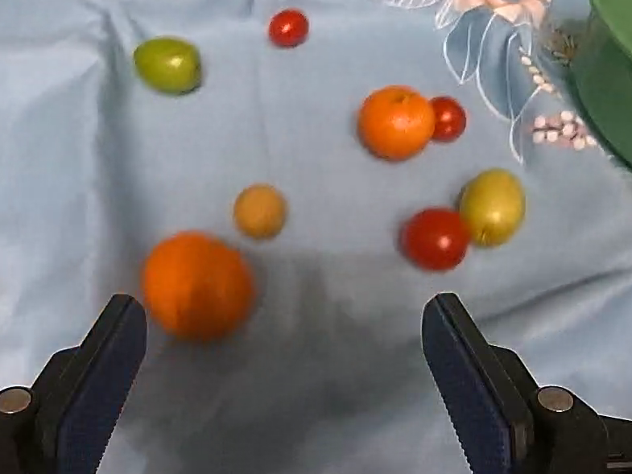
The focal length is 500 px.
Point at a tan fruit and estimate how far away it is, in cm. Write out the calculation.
Location: (260, 210)
Edges: (255, 239), (264, 184)
Apparent span = √((264 - 255)² + (239 - 184)²) = 56 px
True span ≈ 2.6 cm
Depth = focal length × true span / apparent span = 500 × 2.6 / 56 = 23.2 cm
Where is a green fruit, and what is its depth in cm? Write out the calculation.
Location: (167, 63)
Edges: (167, 37), (167, 95)
Apparent span = 95 - 37 = 58 px
True span ≈ 3.5 cm
Depth = focal length × true span / apparent span = 500 × 3.5 / 58 = 30.2 cm
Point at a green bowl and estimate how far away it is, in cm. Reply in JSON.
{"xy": [626, 103], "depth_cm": 26.3}
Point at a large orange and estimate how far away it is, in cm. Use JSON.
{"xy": [197, 285], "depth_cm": 17.7}
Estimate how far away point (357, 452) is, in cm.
16.9
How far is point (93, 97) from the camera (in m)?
0.246
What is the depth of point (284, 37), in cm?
32.7
